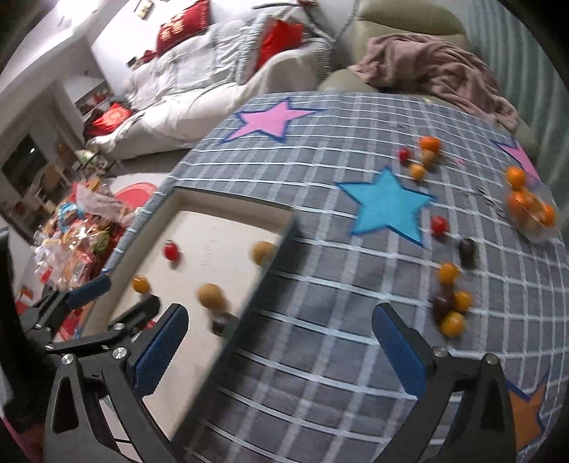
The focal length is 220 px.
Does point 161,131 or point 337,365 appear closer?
point 337,365

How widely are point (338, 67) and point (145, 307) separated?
1.466 meters

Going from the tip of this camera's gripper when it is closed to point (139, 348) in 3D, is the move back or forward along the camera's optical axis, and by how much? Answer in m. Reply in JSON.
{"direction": "back", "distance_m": 0.061}

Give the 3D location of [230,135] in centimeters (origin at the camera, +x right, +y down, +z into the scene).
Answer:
(-10.2, -22.9, 41.7)

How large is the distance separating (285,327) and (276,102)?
52.4cm

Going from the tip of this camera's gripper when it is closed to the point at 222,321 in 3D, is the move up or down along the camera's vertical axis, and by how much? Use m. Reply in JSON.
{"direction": "down", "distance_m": 0.031}

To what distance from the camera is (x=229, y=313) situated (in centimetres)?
18.6

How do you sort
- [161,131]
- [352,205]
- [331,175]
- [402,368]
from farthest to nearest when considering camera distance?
[161,131], [331,175], [352,205], [402,368]

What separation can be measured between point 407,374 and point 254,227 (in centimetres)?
21.8

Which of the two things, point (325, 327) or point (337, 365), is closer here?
point (337, 365)

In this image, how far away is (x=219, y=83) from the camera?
43.93 inches

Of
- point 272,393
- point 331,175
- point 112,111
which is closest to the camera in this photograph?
point 272,393

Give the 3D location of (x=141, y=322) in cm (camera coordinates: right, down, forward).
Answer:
(-9.7, 5.5, 12.5)

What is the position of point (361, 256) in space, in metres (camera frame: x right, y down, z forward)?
(0.082, 0.013, 0.206)

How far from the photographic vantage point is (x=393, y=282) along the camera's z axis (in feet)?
0.602

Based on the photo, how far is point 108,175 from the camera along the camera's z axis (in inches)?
82.12

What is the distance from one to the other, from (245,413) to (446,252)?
9.88 inches

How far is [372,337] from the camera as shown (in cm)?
16.3

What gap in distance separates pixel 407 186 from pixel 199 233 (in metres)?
0.276

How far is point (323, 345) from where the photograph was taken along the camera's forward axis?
17.0 centimetres

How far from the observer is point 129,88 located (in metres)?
1.634

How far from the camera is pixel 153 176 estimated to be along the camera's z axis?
1.594 metres

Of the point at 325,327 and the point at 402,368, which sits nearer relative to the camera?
the point at 402,368

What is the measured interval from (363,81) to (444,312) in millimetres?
822

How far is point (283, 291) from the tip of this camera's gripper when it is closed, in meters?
0.077

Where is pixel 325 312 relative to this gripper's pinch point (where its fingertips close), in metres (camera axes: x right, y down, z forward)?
(0.040, 0.025, 0.056)

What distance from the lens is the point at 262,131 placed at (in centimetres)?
39.3
